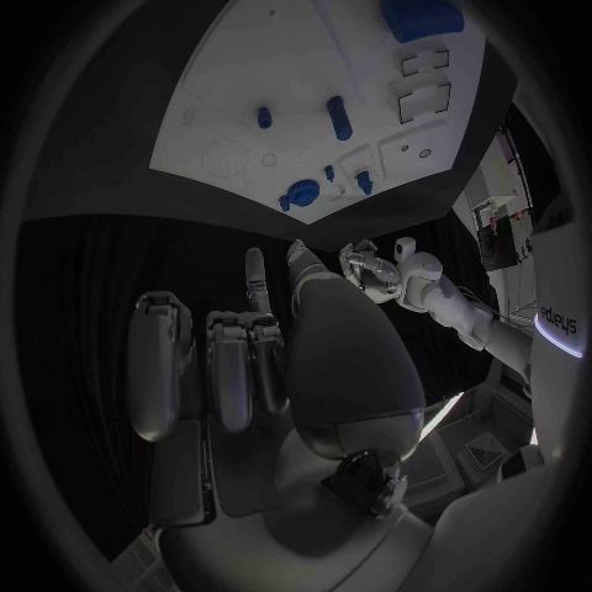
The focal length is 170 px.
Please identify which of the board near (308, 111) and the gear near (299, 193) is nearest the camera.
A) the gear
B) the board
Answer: B
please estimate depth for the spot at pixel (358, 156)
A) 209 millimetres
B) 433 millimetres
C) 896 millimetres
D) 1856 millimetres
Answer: A
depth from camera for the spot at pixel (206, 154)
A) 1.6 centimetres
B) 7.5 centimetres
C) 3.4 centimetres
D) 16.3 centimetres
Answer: D
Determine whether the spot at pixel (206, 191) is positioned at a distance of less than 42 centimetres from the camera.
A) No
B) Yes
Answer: B
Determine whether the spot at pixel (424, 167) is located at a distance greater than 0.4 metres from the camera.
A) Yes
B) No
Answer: B
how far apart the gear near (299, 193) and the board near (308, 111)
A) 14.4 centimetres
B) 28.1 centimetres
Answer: A
